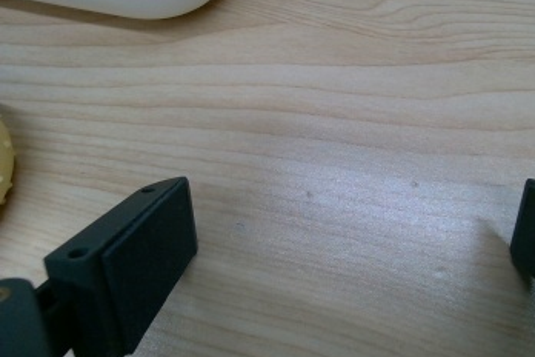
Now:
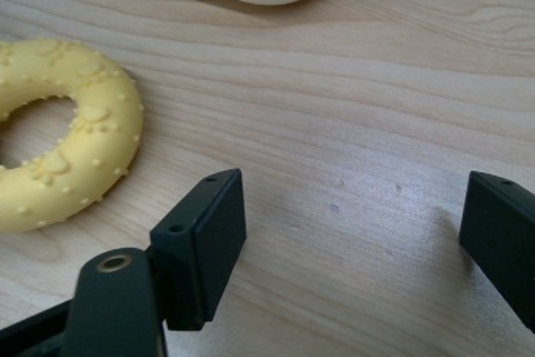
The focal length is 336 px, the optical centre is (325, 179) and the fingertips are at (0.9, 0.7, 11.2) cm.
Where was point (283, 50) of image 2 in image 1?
[180, 64]
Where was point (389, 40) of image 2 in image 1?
[293, 42]
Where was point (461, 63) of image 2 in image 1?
[369, 58]
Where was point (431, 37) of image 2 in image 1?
[336, 35]
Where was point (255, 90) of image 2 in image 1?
[150, 110]
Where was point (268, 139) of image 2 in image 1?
[164, 161]
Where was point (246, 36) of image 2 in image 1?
[139, 54]
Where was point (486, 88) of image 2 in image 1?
[396, 80]
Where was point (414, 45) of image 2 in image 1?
[319, 44]
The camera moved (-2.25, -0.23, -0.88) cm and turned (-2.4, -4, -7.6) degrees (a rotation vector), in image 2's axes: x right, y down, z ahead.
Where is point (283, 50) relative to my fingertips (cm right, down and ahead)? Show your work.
Same point in image 1: (180, 64)
Lens distortion: small
Corrected for the turn = (180, 64) rotated by (2.4, 4, 7.6) degrees = (222, 35)
Parallax in x = 222 - 283 = -61 px
Pixels from centre = 222 - 325 = -103 px
Depth = (focal length * move right - pixels from centre * move ahead) / parallax = (336 * (-2.25) - (-103) * (-0.88)) / (-61) = (-756 - 90.64) / (-61) = -846.64 / (-61) = 13.9 cm
Right of the camera = (x - centre x) * depth / focal length = (283 - 325) * 13.9 / 336 = -1.7 cm
Down from the camera = (y - centre y) * depth / focal length = (50 - 179) * 13.9 / 336 = -5.3 cm
Offset = (right, down, depth) - fingertips = (-1.7, -5.3, 13.9) - (0.9, 0.7, 11.2) = (-2.6, -6.0, 2.7) cm
Between the fingers? no
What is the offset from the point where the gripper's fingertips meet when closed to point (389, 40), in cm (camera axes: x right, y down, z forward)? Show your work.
Same point in image 1: (293, 42)
Lens distortion: small
Corrected for the turn = (293, 42) rotated by (2.4, 4, 7.6) degrees = (336, 24)
Parallax in x = 336 - 389 = -53 px
Pixels from centre = 336 - 325 = 11 px
Depth = (focal length * move right - pixels from centre * move ahead) / parallax = (336 * (-2.25) - 11 * (-0.88)) / (-53) = (-756 - (-9.68)) / (-53) = -746.32 / (-53) = 14.1 cm
Right of the camera = (x - centre x) * depth / focal length = (389 - 325) * 14.1 / 336 = 2.7 cm
Down from the camera = (y - centre y) * depth / focal length = (40 - 179) * 14.1 / 336 = -5.8 cm
Offset = (right, down, depth) - fingertips = (2.7, -5.8, 14.1) - (0.9, 0.7, 11.2) = (1.8, -6.5, 2.9) cm
Between the fingers? no
